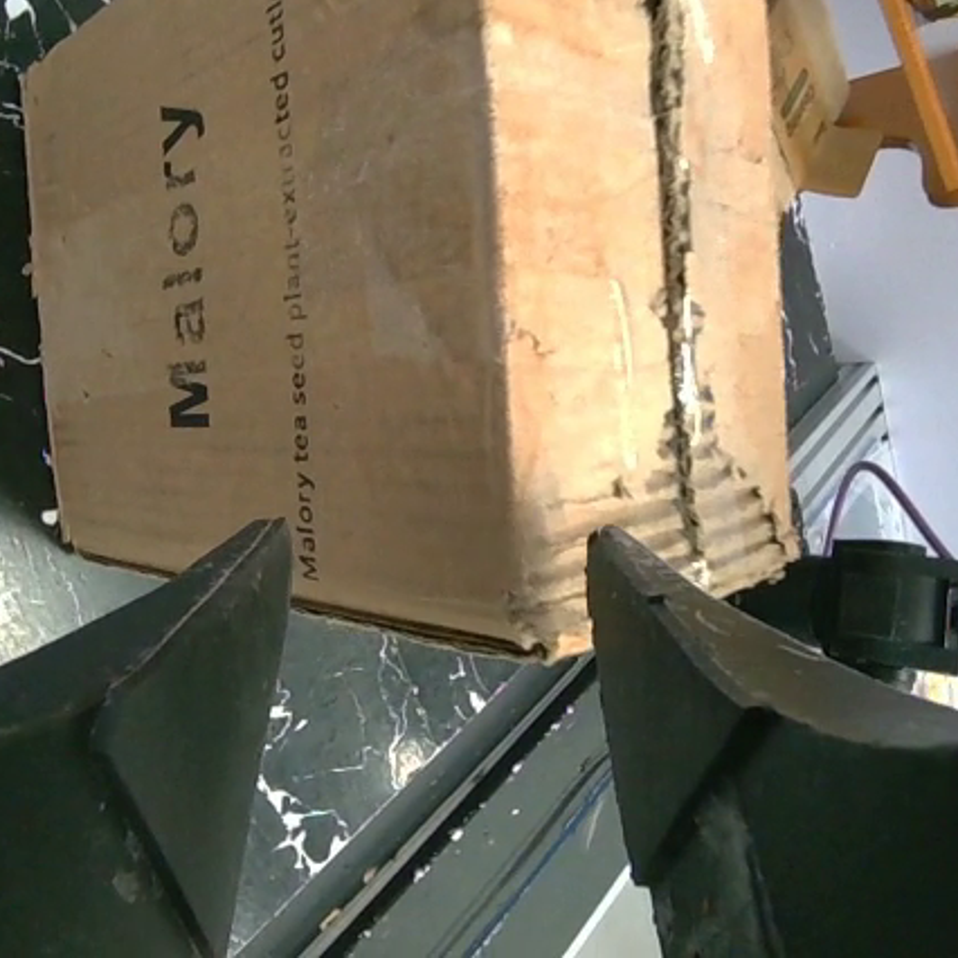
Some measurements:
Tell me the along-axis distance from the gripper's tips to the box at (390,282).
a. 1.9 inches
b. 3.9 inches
a
